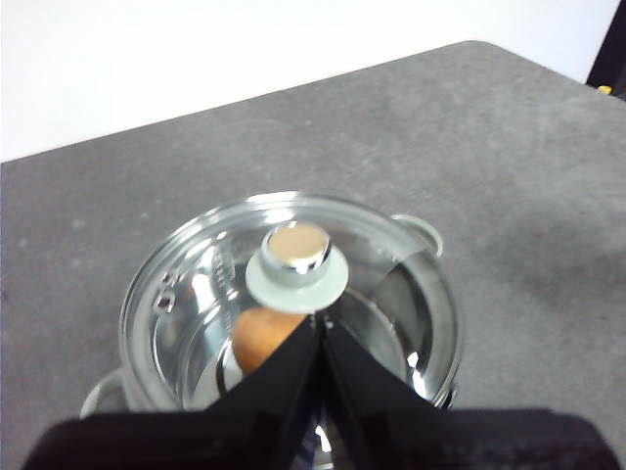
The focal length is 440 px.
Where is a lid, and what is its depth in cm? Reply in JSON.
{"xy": [288, 252], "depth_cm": 28.5}
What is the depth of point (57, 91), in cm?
66.1
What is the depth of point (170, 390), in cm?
28.8
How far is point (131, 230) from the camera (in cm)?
57.2
